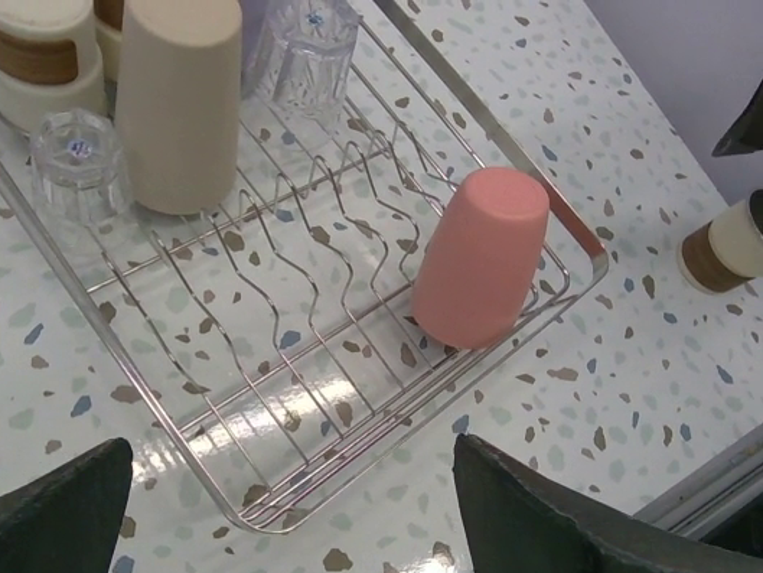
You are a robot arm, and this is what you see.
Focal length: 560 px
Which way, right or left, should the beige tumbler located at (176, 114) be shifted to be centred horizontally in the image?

right

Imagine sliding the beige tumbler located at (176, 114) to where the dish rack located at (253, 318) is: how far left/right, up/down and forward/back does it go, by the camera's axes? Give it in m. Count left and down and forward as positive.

(-0.032, 0.111, 0.093)

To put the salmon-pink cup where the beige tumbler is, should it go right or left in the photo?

left

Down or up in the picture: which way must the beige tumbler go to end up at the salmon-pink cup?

down

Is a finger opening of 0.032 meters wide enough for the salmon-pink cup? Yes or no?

No.

